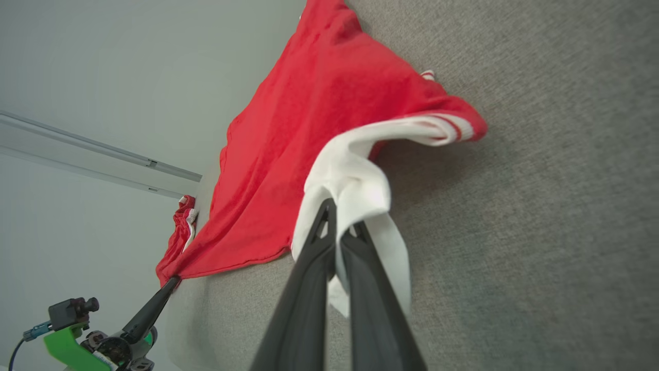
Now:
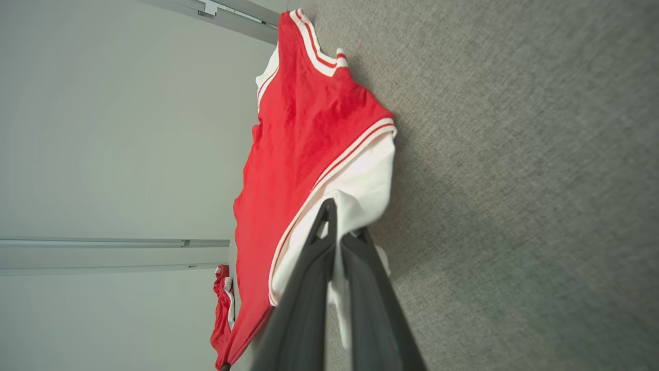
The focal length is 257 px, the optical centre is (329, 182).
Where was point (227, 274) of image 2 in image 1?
[193, 206]
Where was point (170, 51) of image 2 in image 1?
out of view
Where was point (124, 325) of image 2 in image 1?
[64, 227]
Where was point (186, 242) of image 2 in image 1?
[152, 163]
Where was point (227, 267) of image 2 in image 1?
[193, 200]
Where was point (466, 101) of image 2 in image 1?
[597, 75]
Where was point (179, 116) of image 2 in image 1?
[187, 22]
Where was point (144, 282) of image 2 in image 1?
[97, 190]
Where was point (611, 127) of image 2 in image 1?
out of view
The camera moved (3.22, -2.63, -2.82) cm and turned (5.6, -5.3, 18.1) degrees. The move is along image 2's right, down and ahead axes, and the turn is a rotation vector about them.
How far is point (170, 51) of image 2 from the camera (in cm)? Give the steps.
In image 1: out of view, so can't triangulate
Depth by eye ≈ 58.0 cm
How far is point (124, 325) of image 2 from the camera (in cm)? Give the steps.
In image 1: (64, 227)
Lens distortion: too large to triangulate
Depth by eye ≈ 79.9 cm
